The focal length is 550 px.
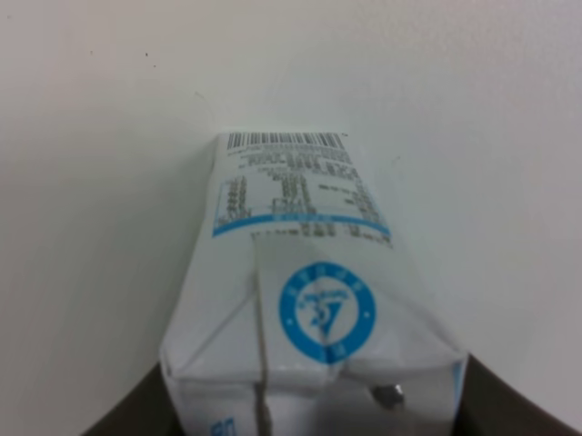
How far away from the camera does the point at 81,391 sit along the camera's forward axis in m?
0.11

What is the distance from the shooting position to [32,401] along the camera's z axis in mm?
100

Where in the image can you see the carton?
(309, 273)

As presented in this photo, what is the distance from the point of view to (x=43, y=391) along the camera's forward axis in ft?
0.34

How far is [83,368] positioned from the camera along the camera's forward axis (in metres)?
0.11
